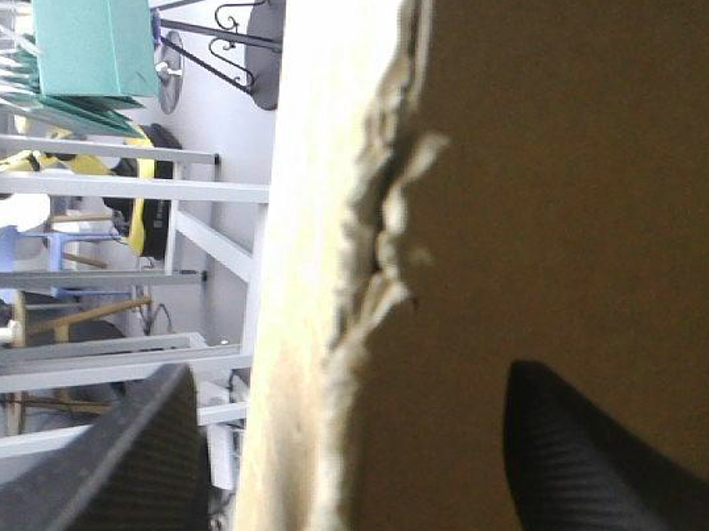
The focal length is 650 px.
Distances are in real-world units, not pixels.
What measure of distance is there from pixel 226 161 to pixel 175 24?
718mm

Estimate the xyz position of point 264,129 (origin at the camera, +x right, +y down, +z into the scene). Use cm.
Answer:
(-37.2, -56.1, 266.0)

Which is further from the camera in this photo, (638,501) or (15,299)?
(15,299)

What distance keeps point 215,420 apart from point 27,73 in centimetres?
128.1

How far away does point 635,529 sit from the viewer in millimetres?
73

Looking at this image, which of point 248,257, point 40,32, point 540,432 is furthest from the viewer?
point 248,257

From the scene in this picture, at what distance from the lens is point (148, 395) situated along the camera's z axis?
0.101 meters

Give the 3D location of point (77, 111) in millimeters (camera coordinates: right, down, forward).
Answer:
(-850, -474, 1987)

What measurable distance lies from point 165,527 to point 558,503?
60mm

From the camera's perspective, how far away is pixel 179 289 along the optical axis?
11.722 ft

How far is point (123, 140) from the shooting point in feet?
11.049

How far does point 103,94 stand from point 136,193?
31.9 centimetres

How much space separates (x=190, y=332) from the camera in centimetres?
338.2

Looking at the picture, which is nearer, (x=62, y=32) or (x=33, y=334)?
(x=62, y=32)

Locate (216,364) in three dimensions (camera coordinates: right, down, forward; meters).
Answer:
(-0.473, 0.339, 2.252)

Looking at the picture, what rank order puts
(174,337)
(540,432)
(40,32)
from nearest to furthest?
1. (540,432)
2. (40,32)
3. (174,337)

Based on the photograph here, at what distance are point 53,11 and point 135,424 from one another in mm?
2102

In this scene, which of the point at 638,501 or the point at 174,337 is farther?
the point at 174,337

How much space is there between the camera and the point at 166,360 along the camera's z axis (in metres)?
2.161

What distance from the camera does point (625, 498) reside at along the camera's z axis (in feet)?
0.252

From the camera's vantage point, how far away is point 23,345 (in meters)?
3.330

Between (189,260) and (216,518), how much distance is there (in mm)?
1318

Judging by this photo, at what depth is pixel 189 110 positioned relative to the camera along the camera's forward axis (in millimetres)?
3444
